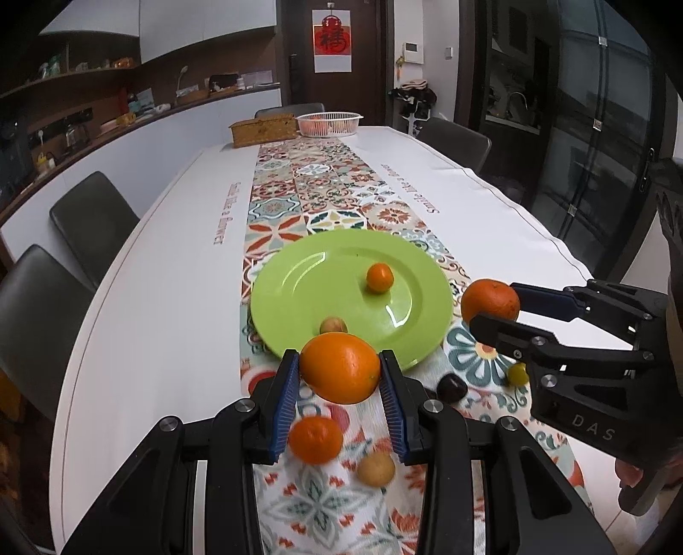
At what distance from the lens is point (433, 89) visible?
162.0 cm

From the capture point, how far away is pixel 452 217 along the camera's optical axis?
43.1 cm

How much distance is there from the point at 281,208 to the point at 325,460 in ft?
1.374

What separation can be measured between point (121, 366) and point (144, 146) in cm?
156.7

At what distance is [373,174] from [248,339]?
483mm

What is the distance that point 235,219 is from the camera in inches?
17.39

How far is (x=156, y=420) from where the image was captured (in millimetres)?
189

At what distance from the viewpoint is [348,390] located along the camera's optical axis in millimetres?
102

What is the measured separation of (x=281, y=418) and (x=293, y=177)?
590mm

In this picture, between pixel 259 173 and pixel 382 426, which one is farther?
pixel 259 173

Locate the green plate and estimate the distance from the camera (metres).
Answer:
[299,295], 0.295 metres

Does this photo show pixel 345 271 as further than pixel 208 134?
No

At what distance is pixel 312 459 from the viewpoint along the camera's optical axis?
158mm

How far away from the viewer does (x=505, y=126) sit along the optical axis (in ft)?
5.139

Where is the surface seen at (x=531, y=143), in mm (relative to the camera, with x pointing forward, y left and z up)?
(1682, -1820, 1389)

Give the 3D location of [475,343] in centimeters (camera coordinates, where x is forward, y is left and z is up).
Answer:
(24.7, -14.5, -5.6)

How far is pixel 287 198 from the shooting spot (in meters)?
0.489

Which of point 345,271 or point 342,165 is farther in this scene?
point 342,165
